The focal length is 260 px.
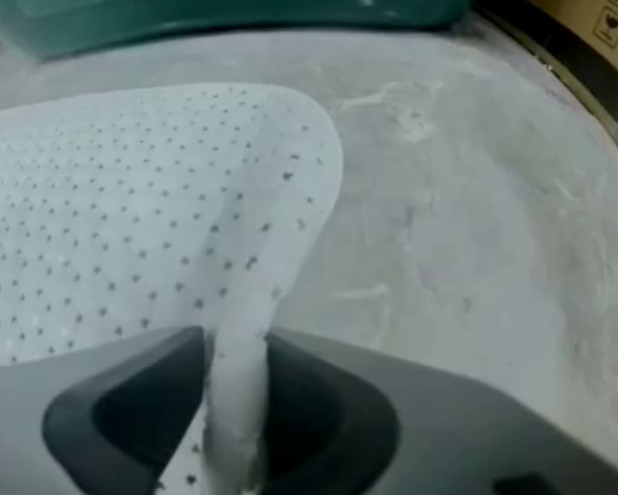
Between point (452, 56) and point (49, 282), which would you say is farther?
point (452, 56)

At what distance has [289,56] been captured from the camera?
0.737 feet

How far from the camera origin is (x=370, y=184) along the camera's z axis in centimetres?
15.9

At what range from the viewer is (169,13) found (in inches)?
7.80

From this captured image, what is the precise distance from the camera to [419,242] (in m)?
0.147

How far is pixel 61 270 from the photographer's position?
0.332 ft

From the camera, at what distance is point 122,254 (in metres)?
0.112

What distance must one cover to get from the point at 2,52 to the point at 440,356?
975mm

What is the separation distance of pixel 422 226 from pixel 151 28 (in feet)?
1.174

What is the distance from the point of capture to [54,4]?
13.1 centimetres

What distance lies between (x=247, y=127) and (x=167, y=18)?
23.5cm

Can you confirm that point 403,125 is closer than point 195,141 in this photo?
No

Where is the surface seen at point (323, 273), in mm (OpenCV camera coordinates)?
(7, 13, 132)

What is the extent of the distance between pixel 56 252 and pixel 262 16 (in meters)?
0.316

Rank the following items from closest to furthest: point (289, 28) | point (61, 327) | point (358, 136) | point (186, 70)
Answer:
point (61, 327)
point (358, 136)
point (186, 70)
point (289, 28)

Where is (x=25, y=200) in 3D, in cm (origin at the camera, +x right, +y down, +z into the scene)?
(-18.0, -2.3, 10.4)

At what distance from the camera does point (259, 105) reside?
15.7 centimetres

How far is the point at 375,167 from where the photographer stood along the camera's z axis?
167 mm

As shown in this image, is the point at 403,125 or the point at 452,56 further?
the point at 452,56

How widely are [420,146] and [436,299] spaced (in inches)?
4.21

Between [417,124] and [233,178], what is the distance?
0.492 ft

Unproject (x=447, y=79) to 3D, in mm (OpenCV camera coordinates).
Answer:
(150, -157, 232)

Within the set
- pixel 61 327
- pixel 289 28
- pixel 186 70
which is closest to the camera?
pixel 61 327
